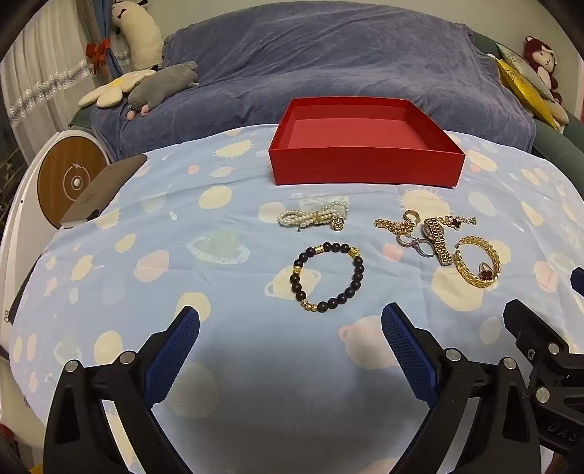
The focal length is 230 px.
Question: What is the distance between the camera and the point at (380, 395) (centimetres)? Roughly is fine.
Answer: 12

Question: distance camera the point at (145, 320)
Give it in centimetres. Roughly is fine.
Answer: 17

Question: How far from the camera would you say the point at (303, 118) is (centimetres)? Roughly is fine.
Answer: 43

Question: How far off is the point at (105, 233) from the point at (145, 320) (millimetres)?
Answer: 194

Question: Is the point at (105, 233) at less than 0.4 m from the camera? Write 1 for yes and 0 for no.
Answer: 1

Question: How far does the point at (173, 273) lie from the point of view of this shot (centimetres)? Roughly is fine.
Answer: 20

